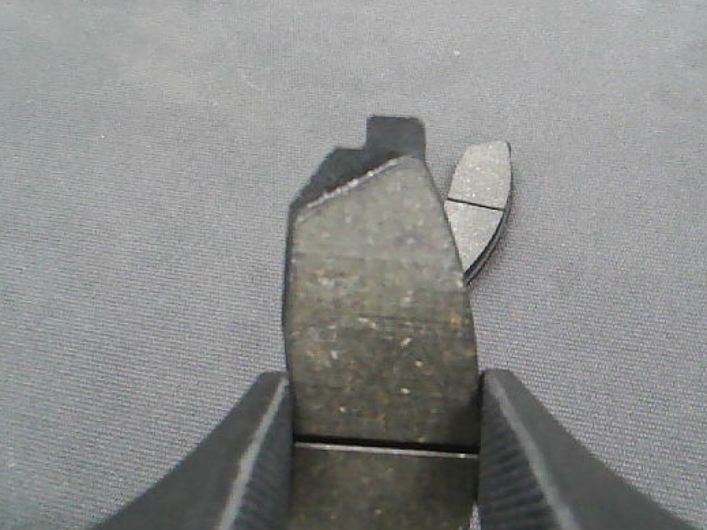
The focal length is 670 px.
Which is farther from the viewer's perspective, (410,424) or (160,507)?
(410,424)

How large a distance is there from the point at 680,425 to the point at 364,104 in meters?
0.261

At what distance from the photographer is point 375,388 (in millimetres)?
118

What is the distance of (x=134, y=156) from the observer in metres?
0.434

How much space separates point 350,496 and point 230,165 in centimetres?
32.5

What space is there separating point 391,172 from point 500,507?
0.057 metres

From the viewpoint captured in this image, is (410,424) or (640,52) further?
(640,52)

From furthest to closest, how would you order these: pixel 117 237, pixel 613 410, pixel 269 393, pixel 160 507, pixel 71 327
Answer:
1. pixel 117 237
2. pixel 71 327
3. pixel 613 410
4. pixel 269 393
5. pixel 160 507

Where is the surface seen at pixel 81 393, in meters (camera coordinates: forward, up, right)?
(0.353, -0.065, -0.137)

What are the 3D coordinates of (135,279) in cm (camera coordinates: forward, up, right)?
(38.4, -0.8, -12.1)

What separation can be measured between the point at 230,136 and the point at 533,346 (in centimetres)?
23.0

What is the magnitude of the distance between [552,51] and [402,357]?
1.235 feet

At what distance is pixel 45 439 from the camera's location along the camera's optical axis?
13.49 inches

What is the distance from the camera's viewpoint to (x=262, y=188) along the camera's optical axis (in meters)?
0.407

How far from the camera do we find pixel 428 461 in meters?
0.119

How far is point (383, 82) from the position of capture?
44.2cm

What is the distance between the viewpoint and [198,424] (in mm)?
335

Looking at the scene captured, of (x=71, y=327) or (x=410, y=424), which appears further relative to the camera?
(x=71, y=327)

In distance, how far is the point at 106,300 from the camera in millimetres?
380

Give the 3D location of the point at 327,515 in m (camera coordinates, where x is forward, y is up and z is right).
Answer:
(0.121, -0.044, -0.004)

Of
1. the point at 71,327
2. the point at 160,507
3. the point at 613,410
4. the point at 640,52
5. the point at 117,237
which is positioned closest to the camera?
the point at 160,507

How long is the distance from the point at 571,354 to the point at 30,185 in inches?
13.24

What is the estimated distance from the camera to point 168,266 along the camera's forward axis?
0.386 m
